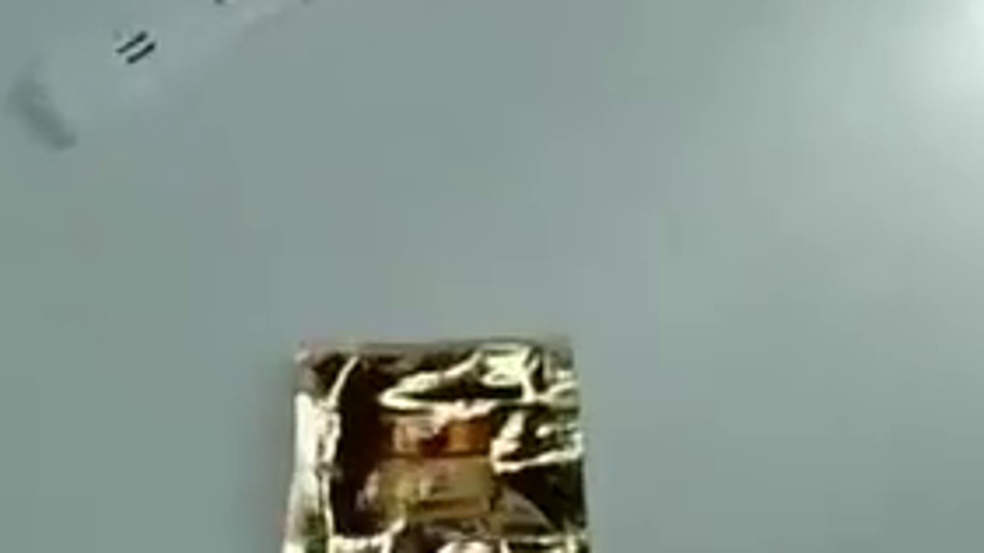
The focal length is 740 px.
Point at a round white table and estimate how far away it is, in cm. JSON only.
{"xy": [421, 22], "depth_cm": 22.9}
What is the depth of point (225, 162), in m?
0.198
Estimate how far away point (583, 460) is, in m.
0.160
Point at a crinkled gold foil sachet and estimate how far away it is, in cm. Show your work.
Position in the image: (442, 477)
Opposite edges: (287, 486), (584, 471)
Span in pixels = √((584 − 287)² + (486 − 471)²) = 297 px
True span ≈ 6.4 cm
Depth = focal length × true span / span in pixels = 740 × 6.4 / 297 = 15.9 cm
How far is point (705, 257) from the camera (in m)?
0.186
